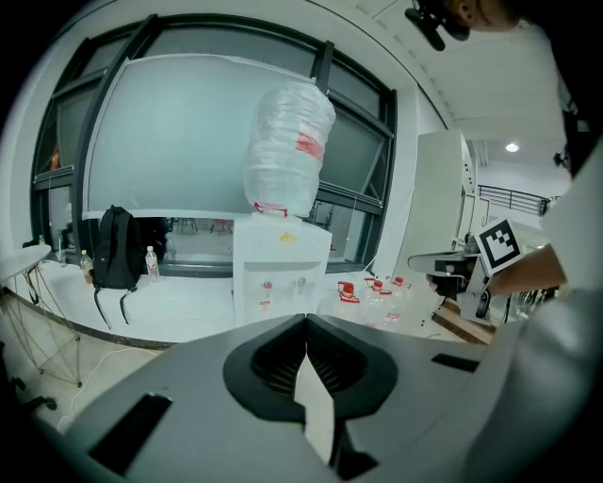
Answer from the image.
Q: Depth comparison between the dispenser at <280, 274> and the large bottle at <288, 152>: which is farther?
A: the dispenser
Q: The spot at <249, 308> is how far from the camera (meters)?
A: 0.418 meters
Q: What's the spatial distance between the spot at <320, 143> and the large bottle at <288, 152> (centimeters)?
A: 13.1 centimeters
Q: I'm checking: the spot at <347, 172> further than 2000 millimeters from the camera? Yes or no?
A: no
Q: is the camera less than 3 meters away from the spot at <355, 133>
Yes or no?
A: yes
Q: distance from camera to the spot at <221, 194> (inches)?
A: 32.3 inches
